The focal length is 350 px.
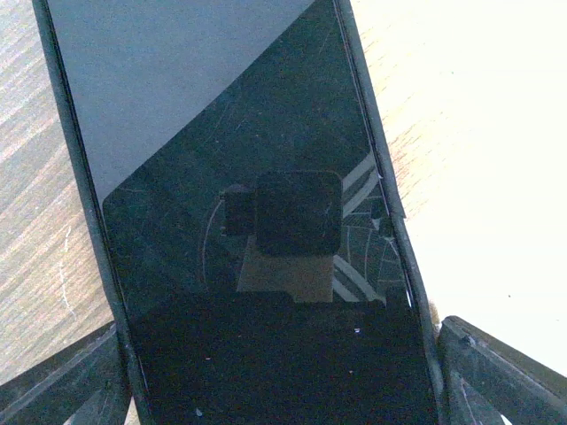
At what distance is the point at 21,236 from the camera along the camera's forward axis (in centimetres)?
9.5

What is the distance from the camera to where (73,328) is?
0.096 m

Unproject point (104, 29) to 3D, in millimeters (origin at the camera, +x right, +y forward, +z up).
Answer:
(-48, 92, 50)

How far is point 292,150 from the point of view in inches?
3.62

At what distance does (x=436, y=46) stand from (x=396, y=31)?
12 mm

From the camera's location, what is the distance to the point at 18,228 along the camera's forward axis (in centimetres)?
9.5

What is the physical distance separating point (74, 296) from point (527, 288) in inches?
4.96

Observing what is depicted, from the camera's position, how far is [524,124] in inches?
3.71

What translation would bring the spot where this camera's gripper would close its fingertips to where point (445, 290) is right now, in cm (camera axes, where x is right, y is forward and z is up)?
(4.4, 0.0, 1.4)

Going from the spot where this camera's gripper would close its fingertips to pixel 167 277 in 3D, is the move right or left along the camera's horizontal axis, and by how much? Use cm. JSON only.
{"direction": "left", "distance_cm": 3.1}

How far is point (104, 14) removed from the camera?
0.301 feet

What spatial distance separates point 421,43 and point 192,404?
11.6 centimetres

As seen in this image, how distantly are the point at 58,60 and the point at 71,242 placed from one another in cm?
5.0

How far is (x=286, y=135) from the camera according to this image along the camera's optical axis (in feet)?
0.302

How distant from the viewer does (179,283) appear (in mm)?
93

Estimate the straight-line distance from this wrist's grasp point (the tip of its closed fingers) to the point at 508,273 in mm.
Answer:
65

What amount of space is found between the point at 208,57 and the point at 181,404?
9.3 cm

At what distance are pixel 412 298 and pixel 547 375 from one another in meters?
0.034

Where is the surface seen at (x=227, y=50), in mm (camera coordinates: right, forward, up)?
(-15, 92, 44)

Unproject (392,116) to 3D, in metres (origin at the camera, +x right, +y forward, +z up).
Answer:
(0.030, 0.094, 0.027)

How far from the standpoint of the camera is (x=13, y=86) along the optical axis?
94 mm
